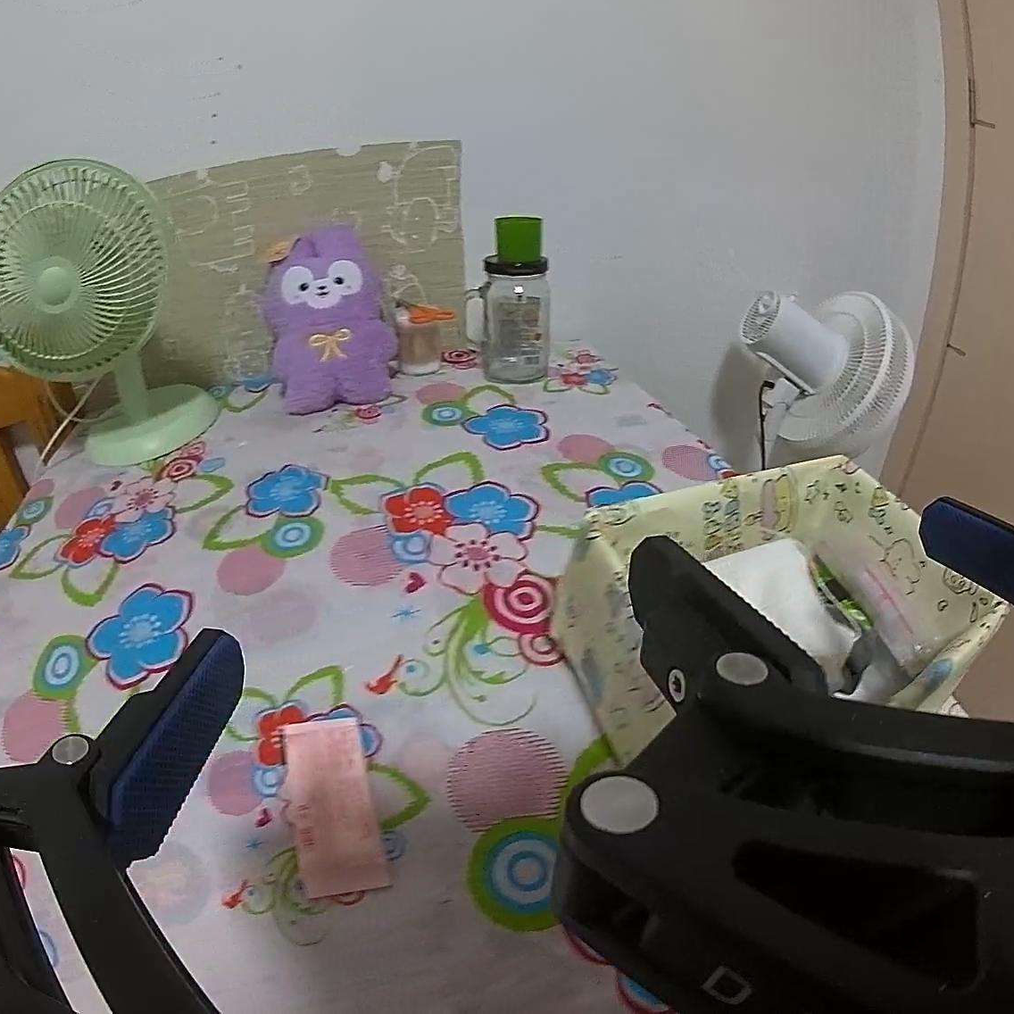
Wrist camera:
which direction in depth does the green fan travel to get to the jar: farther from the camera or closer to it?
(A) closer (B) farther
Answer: (B) farther
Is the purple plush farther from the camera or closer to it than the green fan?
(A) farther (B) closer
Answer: (A) farther
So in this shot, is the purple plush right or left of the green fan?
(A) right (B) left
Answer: (A) right
